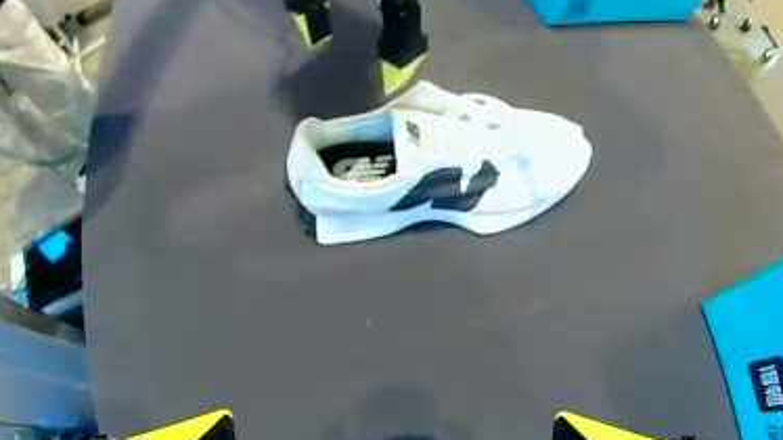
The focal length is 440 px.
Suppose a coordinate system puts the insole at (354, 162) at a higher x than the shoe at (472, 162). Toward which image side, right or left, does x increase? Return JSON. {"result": "left"}
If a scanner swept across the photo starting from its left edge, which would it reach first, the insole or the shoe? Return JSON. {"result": "the insole"}
